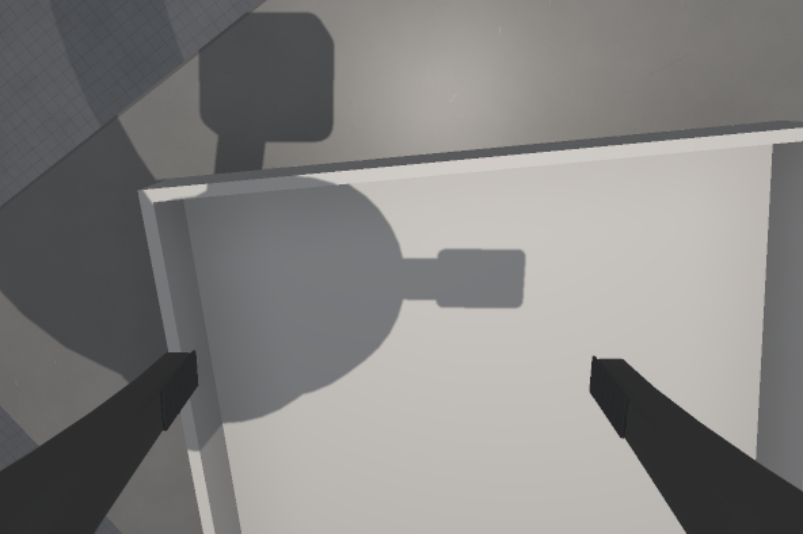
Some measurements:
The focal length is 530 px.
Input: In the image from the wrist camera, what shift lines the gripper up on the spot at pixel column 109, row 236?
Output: left 140 mm, then up 1 mm
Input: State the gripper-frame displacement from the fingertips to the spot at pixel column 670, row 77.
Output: right 128 mm, then up 77 mm, then forward 132 mm
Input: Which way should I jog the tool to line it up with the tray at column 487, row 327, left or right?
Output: right
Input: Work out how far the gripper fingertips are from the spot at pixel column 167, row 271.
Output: around 137 mm
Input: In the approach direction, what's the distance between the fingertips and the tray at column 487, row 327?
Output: around 128 mm
